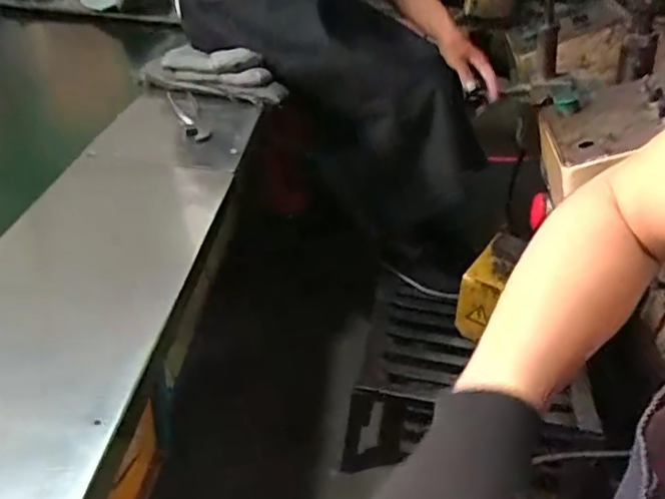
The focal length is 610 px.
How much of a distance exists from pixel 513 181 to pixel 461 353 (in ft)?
1.844

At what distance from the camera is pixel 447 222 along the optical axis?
163.2 centimetres

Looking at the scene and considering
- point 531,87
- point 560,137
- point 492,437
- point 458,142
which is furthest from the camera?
point 458,142

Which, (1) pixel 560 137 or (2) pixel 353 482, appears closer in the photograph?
(1) pixel 560 137

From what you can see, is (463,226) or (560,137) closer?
(560,137)

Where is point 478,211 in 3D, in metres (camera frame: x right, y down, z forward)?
(0.392, -0.101, 1.650)

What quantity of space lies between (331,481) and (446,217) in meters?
0.721

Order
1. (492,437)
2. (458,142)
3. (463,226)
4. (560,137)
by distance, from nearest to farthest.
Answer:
(492,437)
(560,137)
(458,142)
(463,226)

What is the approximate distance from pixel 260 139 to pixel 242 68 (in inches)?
5.22

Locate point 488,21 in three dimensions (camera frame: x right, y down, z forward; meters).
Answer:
(0.478, -0.699, 1.881)

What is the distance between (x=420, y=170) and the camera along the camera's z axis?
145.4 cm

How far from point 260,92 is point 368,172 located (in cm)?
33.3

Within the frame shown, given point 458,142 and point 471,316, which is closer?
point 471,316

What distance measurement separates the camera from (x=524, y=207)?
1.706 meters

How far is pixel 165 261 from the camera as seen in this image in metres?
1.053

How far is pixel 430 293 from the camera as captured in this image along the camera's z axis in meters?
1.431

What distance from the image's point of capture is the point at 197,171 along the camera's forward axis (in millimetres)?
869

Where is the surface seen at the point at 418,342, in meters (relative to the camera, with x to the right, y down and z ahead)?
(0.180, 0.195, 1.290)

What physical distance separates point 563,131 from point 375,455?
2.673 ft

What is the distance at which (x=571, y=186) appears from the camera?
843 mm

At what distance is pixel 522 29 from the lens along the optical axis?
4.860 feet

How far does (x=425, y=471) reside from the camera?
12.30 inches

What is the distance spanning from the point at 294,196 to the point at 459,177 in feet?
1.554
